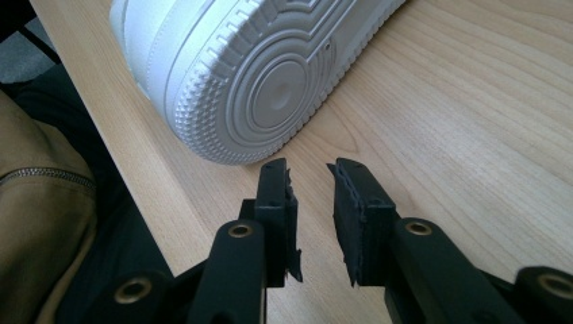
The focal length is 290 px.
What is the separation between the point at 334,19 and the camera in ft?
0.411

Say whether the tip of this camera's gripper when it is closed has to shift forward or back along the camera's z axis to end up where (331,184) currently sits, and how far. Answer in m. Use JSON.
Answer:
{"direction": "forward", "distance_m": 0.041}

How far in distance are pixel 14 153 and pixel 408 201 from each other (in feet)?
1.041

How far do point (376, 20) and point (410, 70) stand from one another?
0.034 meters

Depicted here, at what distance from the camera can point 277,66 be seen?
4.61 inches

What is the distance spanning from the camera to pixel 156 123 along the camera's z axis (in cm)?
20.0

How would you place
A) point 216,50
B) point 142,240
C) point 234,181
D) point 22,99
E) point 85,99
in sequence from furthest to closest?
point 22,99 → point 142,240 → point 85,99 → point 234,181 → point 216,50

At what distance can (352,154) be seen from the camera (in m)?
0.157

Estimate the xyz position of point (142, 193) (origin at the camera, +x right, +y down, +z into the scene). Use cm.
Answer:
(-8.9, 2.0, 18.2)

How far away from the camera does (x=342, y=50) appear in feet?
0.479

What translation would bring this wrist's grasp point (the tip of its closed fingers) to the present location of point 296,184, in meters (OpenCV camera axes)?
(-0.003, 0.006, 0.046)

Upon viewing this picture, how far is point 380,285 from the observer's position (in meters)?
0.075

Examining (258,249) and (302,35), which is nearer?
(258,249)

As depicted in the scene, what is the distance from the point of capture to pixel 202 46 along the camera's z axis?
0.330 feet

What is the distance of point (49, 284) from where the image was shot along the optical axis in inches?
9.39

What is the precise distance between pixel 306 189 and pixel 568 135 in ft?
0.407

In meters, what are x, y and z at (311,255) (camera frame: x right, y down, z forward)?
(0.012, 0.046, 0.143)

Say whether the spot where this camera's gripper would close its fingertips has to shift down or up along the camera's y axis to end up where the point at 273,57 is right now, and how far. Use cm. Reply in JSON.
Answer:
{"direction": "up", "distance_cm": 4.7}

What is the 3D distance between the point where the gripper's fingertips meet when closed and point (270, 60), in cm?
4.8

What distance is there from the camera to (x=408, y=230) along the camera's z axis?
2.68 inches

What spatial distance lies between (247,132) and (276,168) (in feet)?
0.139

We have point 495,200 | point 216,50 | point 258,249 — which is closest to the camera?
point 258,249

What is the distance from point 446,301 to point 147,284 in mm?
54

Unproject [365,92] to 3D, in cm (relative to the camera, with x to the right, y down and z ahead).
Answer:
(4.5, -4.0, 16.8)

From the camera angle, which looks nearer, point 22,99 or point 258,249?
point 258,249

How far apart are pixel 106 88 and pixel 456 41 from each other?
0.243 metres
